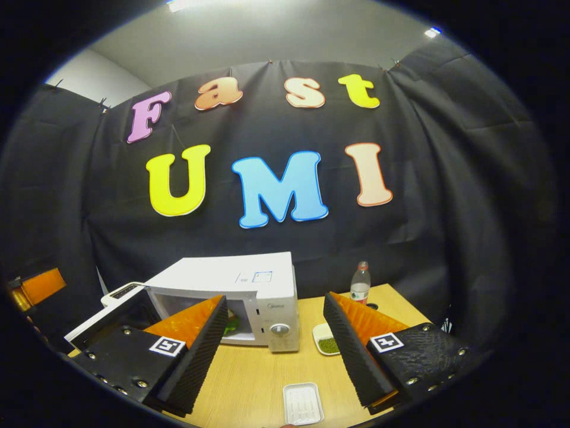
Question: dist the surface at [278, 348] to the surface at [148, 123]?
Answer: 1.125 m

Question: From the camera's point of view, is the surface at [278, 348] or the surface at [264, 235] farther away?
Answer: The surface at [264, 235]

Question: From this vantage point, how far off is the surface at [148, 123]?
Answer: 0.640 m

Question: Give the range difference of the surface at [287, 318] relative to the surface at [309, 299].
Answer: -0.312 m

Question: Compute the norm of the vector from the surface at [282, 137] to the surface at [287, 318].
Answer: 0.677 m

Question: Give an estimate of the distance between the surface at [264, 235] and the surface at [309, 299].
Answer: 0.330 m

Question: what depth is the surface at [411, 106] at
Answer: 0.641 m

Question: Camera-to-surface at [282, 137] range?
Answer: 0.680 m

